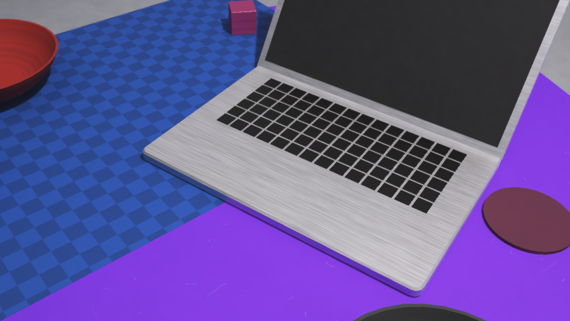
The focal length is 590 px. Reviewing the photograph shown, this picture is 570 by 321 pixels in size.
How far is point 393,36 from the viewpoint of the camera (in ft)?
2.297

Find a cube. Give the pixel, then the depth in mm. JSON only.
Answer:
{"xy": [242, 17], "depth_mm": 855}

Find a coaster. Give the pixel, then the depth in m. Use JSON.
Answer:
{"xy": [528, 220], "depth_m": 0.589}

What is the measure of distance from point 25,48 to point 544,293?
0.687 meters

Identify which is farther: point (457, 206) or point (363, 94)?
point (363, 94)

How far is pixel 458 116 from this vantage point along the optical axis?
669 millimetres

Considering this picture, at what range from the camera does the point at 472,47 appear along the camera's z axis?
2.164 feet

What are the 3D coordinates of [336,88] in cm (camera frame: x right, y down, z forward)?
(6.4, -9.0, 73.6)

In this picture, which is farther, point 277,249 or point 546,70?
point 546,70

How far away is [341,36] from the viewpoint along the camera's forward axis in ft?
2.393

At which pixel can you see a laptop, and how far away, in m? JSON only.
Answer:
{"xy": [369, 124], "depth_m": 0.691}

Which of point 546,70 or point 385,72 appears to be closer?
point 385,72

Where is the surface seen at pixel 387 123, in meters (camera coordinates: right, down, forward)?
(0.119, -0.043, 0.692)

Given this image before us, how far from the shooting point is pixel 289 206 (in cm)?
58.4

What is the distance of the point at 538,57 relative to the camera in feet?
2.066

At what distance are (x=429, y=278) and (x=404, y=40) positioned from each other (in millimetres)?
300

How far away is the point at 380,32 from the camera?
70.7cm

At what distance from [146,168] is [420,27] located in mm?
350

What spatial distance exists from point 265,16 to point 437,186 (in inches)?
17.29

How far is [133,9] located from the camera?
2376 mm
